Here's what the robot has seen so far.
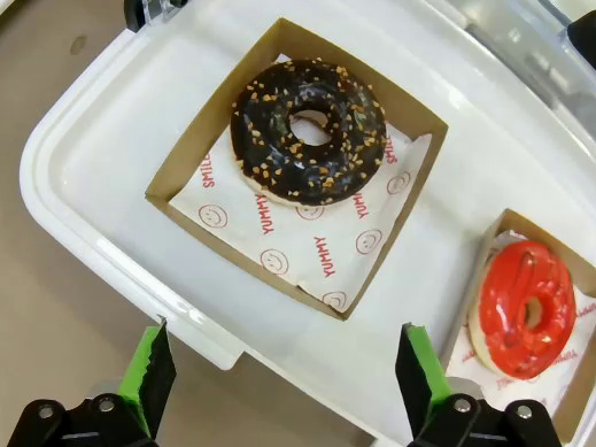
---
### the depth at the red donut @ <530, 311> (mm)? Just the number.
248

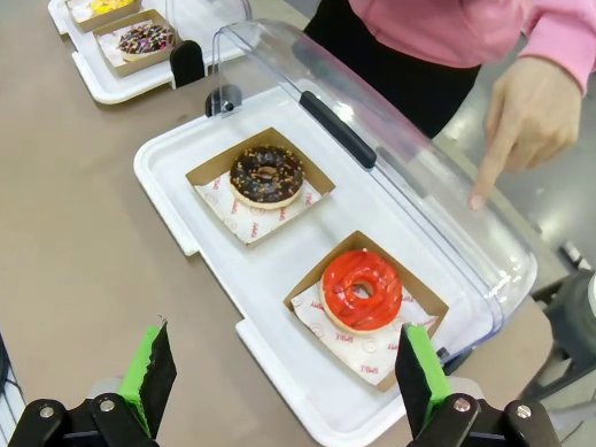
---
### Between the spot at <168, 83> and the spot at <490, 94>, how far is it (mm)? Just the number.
2097

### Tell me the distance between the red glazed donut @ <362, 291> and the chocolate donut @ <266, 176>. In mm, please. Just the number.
185

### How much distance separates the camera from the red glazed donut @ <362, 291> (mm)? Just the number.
462

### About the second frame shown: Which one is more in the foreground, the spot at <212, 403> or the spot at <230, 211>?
spot at <212, 403>

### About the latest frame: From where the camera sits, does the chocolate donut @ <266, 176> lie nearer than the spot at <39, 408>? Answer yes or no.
No

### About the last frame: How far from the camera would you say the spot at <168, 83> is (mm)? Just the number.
632

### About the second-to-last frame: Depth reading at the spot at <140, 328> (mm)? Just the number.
232

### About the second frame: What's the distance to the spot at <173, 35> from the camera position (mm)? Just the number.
636

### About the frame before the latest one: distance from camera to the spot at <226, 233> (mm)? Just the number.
236

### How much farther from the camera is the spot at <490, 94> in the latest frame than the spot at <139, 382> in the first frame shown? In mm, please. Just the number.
2064

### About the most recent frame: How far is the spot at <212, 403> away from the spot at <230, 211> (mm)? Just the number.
232

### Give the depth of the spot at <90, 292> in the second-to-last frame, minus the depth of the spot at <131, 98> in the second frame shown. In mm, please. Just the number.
-351

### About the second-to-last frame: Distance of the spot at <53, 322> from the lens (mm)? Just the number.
222

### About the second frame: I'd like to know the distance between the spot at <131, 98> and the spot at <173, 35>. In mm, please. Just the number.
145

